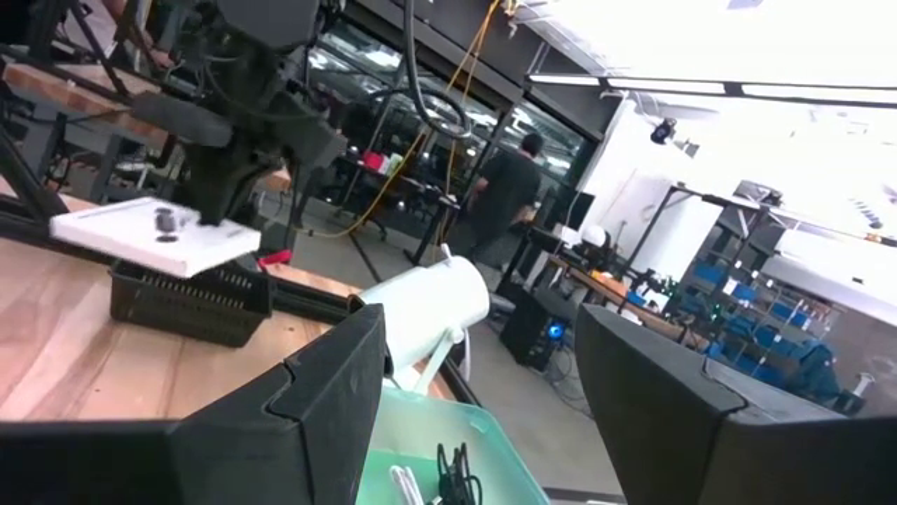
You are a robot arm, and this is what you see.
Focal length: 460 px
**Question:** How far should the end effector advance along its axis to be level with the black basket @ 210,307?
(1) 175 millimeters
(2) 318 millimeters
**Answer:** (2)

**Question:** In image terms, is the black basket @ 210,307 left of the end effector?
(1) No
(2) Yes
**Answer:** (2)

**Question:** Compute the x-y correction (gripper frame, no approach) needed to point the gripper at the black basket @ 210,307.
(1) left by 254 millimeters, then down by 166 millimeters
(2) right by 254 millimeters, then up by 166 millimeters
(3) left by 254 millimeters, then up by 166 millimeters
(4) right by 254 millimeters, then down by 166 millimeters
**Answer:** (1)

